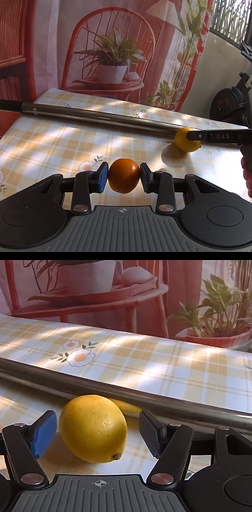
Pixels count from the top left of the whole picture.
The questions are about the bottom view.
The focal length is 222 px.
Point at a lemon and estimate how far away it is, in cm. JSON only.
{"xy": [93, 427], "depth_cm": 16.4}
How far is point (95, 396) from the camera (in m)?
0.183
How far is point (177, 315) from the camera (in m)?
0.642
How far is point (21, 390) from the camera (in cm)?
27.2
